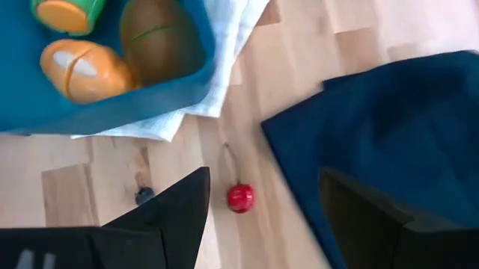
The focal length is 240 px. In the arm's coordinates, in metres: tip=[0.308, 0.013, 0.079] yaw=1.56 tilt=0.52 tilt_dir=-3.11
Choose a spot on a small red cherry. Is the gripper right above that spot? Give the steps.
Small red cherry: at (241, 197)
Spot straight below the gripper: (259, 175)
Gap right in the image ~ -0.014 m
Gap up in the image ~ -0.016 m
Image right, in the arm's axes = (cos(yaw), sin(yaw)) = (cos(1.56), sin(1.56)) = (0.011, 1.000)
Image up, in the arm's axes = (-sin(yaw), cos(yaw)) = (-1.000, 0.011)
Move = gap right * image right + gap up * image up = -0.014 * (0.011, 1.000) + (-0.016) * (-1.000, 0.011) = (0.016, -0.014) m
Goal = tip + move = (0.308, 0.013) + (0.016, -0.014) = (0.324, -0.001) m
Length of the move = sqrt(0.016**2 + (-0.014)**2) = 0.021 m
Lined up (within 0.02 m)? 0.021 >= 0.02, so no
